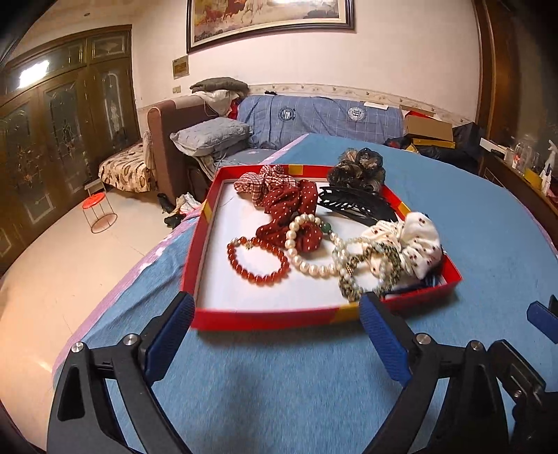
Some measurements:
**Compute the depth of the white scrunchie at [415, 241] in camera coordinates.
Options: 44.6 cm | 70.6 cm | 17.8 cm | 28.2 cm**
17.8 cm

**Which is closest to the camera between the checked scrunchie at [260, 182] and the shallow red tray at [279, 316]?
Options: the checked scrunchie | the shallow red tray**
the shallow red tray

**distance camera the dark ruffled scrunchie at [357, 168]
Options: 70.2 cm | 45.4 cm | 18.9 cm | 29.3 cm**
29.3 cm

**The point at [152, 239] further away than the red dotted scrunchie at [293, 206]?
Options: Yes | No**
Yes

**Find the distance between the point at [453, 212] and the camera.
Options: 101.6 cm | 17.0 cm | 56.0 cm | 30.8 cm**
30.8 cm

